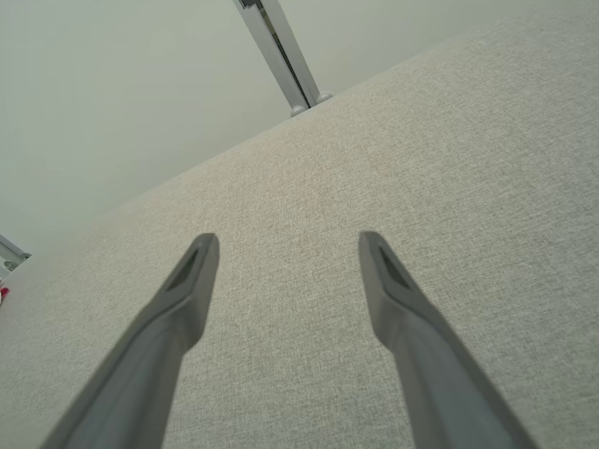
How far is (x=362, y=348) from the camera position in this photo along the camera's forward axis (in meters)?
0.20

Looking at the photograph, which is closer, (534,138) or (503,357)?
(503,357)

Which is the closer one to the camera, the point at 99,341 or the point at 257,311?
the point at 257,311

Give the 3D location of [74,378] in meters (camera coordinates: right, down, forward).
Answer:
(-0.193, 0.133, 0.292)

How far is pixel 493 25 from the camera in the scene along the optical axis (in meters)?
0.40

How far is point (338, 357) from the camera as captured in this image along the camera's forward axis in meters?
0.20

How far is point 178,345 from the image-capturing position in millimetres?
78

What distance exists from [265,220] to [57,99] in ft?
2.47

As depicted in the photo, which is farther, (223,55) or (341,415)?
(223,55)

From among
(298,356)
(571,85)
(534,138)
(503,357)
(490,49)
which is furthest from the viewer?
(490,49)

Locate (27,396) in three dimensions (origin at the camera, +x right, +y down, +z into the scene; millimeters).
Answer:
(-250, 159, 307)

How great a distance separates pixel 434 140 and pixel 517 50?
140 mm

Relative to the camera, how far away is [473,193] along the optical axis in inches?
9.34

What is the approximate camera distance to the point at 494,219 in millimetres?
217

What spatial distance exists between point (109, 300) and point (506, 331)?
13.20 inches

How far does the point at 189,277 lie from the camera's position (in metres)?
0.09

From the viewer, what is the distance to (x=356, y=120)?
369 mm

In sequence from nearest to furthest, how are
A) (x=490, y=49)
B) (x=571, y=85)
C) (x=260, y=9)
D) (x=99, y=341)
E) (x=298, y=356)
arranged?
(x=298, y=356) < (x=571, y=85) < (x=99, y=341) < (x=490, y=49) < (x=260, y=9)

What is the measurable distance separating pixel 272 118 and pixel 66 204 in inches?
24.94

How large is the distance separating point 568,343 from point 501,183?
0.346ft

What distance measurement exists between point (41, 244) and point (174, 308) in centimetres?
121.6

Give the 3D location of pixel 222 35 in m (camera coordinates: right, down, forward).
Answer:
(-0.159, -0.395, 0.718)

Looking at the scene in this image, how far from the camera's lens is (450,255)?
21.4 centimetres
